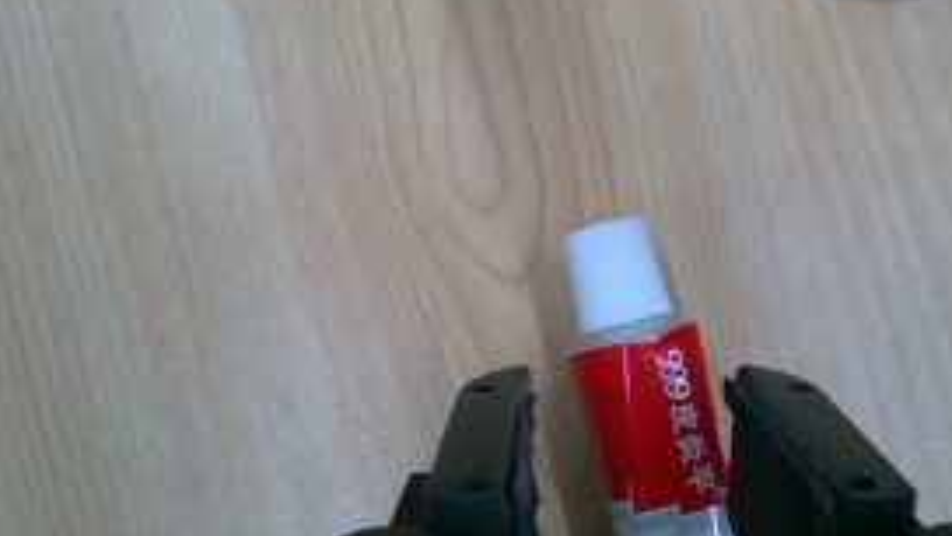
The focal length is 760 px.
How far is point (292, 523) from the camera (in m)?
0.13
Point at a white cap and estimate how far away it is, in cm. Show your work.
Location: (617, 289)
Edges: (602, 226), (627, 321)
Apparent size = √((627 - 602)² + (321 - 226)²) = 98 px
Physical size ≈ 1.5 cm
Distance from the camera = focal length · physical size / apparent size = 760 · 1.5 / 98 = 11.6 cm
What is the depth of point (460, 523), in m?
0.07
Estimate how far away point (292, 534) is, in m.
0.13
